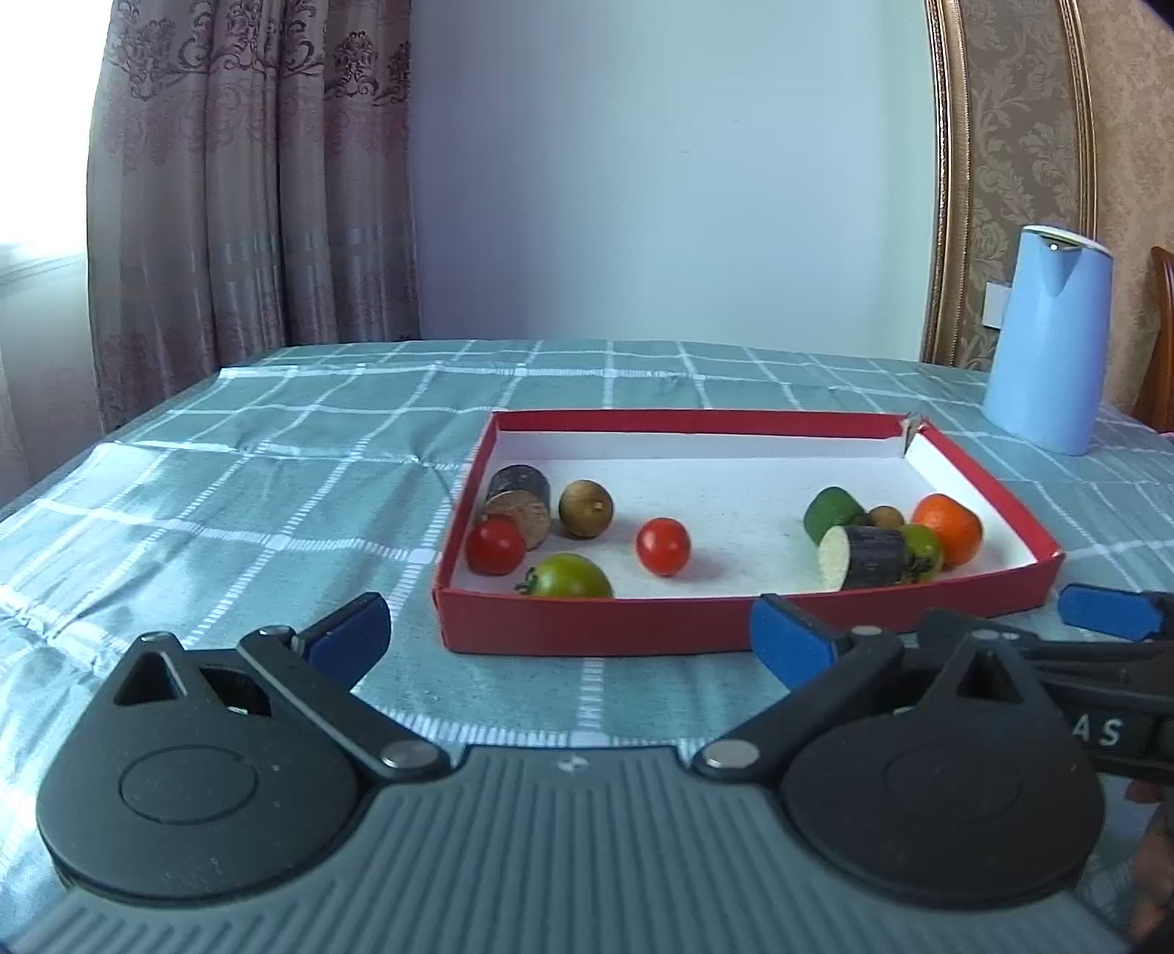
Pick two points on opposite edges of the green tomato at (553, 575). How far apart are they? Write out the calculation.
True size ≈ 3.2 cm
Endpoints: (526, 575), (605, 575)
Apparent size = 605 − 526 = 79 px
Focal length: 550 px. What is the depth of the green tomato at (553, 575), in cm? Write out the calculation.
Distance = focal length × true size ÷ apparent size = 550 × 3.2 ÷ 79 = 22.3 cm
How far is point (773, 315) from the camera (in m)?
1.112
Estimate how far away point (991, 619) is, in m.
0.207
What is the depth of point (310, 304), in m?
0.983
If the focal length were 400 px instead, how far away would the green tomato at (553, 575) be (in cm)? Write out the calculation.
Distance = focal length × true size ÷ apparent size = 400 × 3.2 ÷ 79 = 16.2 cm
